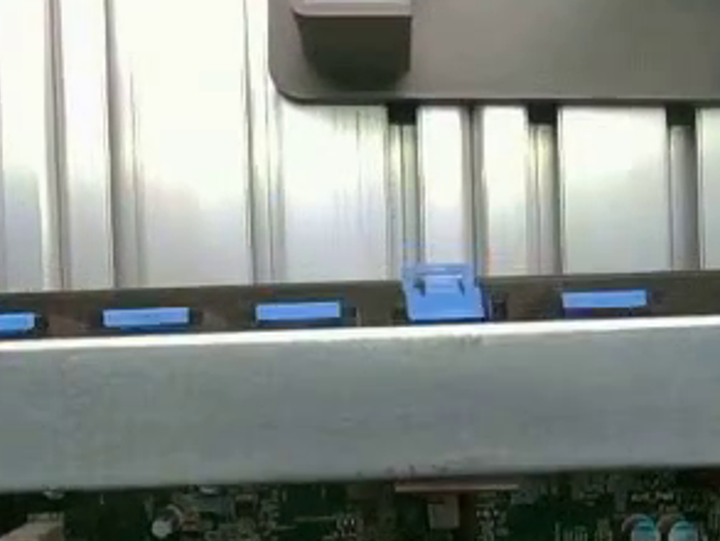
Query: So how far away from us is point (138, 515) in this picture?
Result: 0.253 metres
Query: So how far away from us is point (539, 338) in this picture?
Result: 0.107 metres
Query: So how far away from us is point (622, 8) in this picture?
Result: 0.277 metres
